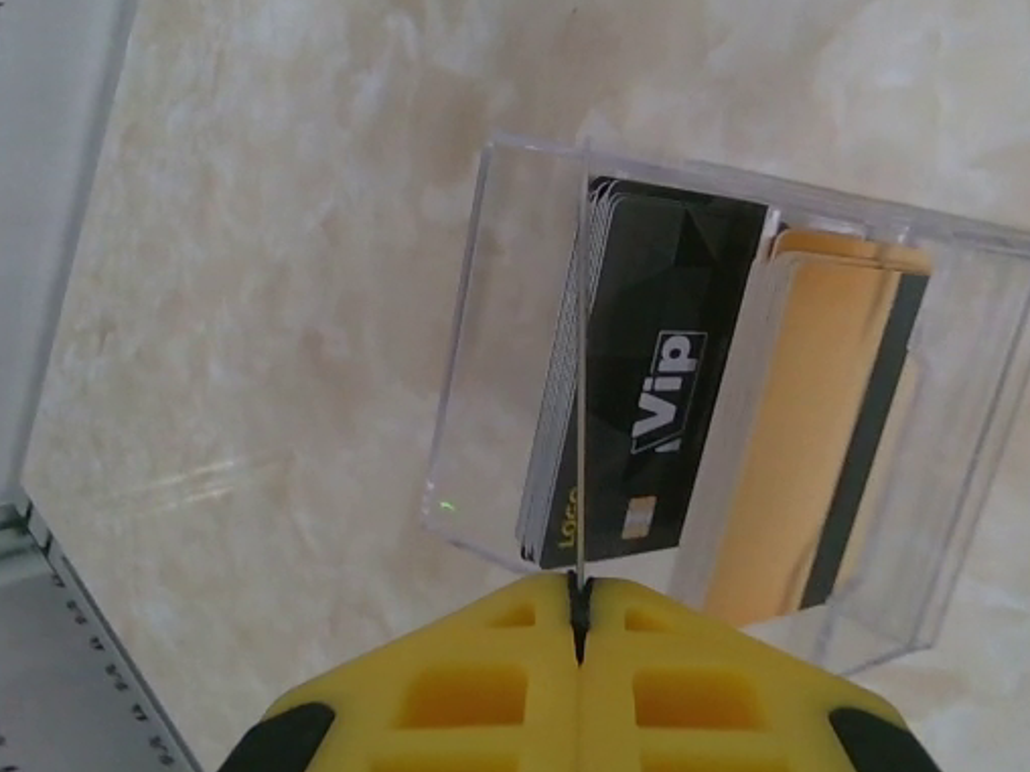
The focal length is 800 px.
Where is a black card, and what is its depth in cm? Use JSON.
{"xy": [682, 248], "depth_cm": 17.2}
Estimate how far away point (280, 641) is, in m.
0.352
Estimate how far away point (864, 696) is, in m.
0.066
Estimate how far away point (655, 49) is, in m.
0.225
